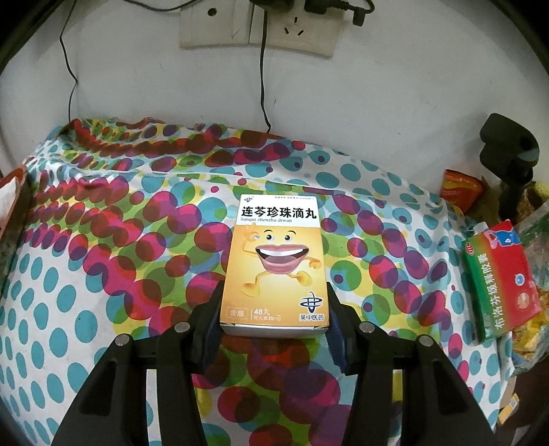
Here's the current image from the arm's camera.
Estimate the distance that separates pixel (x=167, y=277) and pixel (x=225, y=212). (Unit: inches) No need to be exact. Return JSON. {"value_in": 3}
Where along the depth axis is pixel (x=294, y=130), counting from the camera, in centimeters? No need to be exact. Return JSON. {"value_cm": 22}
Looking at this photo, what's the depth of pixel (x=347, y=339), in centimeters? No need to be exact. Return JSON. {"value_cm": 7}
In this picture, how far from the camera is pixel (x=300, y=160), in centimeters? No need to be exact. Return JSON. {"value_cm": 21}
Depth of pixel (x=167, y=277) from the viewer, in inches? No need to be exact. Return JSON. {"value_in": 5}
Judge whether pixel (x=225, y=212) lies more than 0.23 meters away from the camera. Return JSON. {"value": false}
